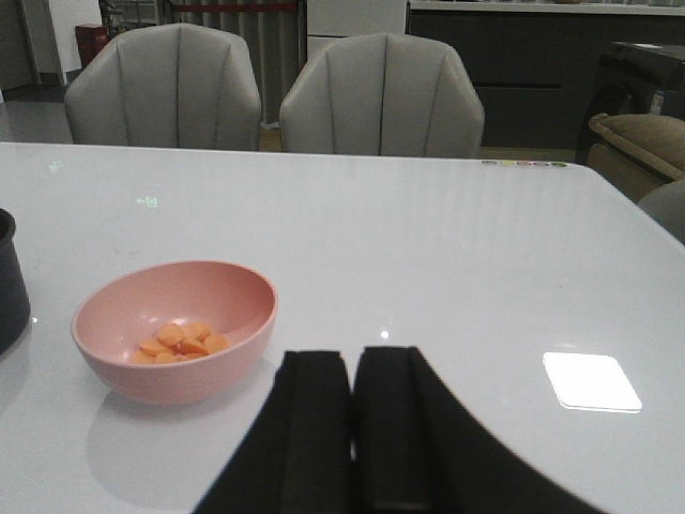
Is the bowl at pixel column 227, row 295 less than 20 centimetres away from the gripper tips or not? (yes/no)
No
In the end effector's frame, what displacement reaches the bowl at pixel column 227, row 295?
Left by 9.5 centimetres, down by 11.5 centimetres, forward by 28.2 centimetres
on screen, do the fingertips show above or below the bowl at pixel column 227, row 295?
Below
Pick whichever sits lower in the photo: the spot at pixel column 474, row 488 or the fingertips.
The spot at pixel column 474, row 488
